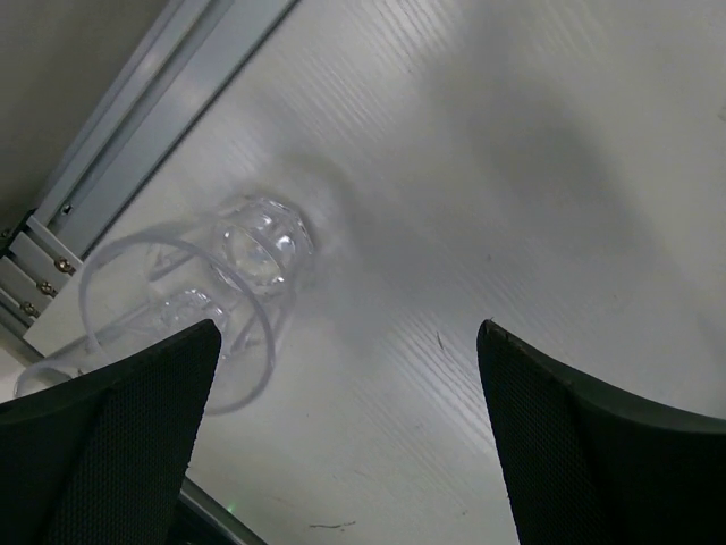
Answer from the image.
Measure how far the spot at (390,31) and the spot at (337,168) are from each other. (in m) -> 0.067
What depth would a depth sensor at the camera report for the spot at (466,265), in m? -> 0.235
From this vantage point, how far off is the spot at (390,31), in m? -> 0.196
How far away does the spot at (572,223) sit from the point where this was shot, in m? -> 0.215
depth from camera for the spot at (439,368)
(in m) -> 0.265
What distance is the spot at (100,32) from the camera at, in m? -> 0.223
